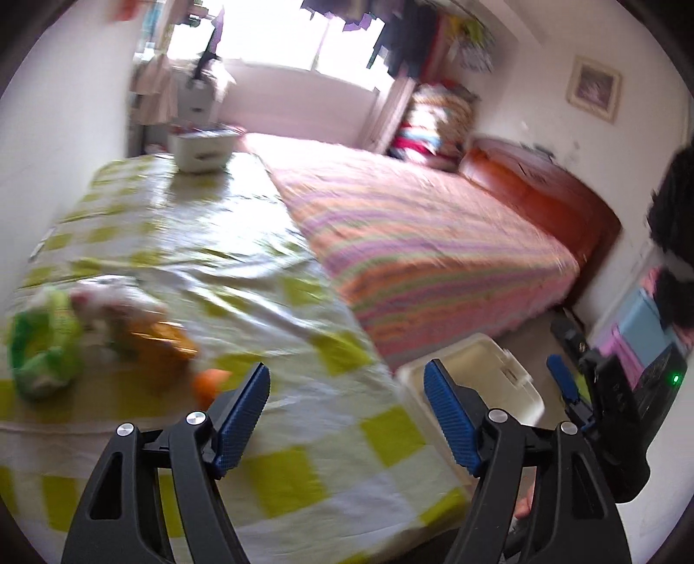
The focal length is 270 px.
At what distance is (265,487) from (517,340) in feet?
4.928

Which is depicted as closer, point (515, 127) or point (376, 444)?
point (376, 444)

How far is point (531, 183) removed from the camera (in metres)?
1.725

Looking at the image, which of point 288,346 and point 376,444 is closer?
point 376,444

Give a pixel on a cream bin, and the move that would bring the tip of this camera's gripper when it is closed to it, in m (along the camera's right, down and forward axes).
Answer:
[490, 372], offset (0.235, 0.095, 0.248)

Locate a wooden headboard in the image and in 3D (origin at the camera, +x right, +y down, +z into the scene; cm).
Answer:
(541, 186), at (162.9, -90.2, 164.5)

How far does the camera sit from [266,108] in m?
2.092

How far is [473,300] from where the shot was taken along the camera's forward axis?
0.687m

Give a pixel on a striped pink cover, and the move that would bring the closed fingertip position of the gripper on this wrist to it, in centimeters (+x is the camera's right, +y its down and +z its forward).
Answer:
[425, 226], offset (21.9, -22.4, 57.4)

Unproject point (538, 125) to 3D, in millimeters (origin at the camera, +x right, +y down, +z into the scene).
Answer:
(1714, -1515, 1553)

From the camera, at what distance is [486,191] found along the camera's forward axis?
6.792 ft

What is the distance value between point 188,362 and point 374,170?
1151mm

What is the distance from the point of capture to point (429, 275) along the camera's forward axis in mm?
527

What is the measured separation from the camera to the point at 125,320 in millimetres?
186

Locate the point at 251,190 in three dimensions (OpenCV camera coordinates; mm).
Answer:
(-239, -258, 598)

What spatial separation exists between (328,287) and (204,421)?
1.043 feet

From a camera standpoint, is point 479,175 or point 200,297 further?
point 479,175

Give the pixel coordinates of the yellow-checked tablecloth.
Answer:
[243,260]

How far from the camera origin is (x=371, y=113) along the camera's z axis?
100.78 inches

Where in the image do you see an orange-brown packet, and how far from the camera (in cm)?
[160, 342], 18.3 cm

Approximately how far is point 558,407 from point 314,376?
54.77 inches

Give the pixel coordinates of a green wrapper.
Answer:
(44, 347)

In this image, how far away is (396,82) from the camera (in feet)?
7.217
